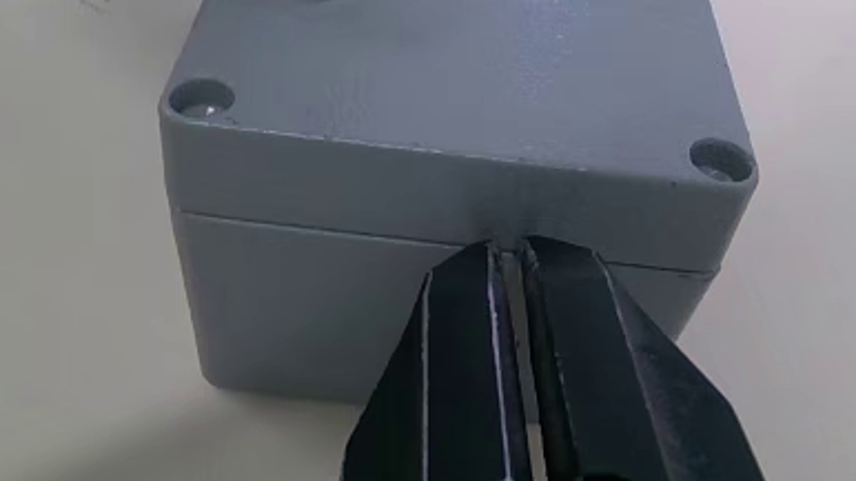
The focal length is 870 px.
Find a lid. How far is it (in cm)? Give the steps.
Position in the image: (471, 9)
Endpoints: (195, 19), (732, 86)
Span in pixels = √((732 − 195)² + (86 − 19)²) = 541 px
Physical span ≈ 6.7 cm
Depth = focal length × physical span / span in pixels = 870 × 6.7 / 541 = 10.8 cm
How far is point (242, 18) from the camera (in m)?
0.104
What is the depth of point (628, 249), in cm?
10.3
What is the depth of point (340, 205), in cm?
9.9
